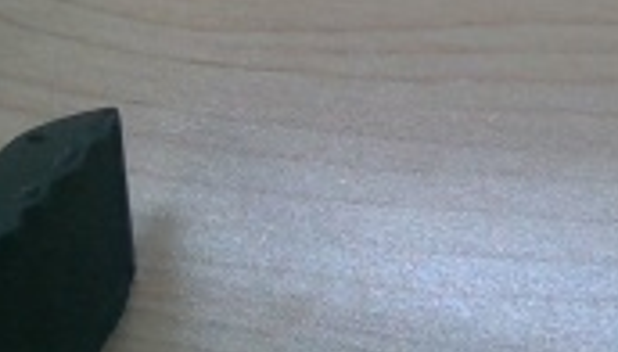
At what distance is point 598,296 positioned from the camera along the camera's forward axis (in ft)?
0.343

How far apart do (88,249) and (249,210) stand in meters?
0.033

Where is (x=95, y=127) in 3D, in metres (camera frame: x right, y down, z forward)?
(-0.023, -0.005, 0.087)

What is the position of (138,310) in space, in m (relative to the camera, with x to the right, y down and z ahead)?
(-0.023, 0.018, 0.109)

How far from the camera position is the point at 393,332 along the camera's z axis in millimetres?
105

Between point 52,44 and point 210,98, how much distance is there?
2.8 centimetres

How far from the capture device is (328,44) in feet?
0.402

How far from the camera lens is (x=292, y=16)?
0.410ft

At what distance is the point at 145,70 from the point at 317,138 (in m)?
0.030

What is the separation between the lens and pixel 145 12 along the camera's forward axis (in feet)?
0.417

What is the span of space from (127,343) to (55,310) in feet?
0.103

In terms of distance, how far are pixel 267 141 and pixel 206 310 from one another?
0.085 feet

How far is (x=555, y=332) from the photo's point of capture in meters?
0.103

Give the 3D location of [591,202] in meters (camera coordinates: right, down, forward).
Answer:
(0.040, 0.004, 0.110)

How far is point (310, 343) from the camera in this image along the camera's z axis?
0.106 m

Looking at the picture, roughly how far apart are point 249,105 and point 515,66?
0.041 m

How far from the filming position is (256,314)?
0.353 feet

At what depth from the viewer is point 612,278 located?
0.346ft
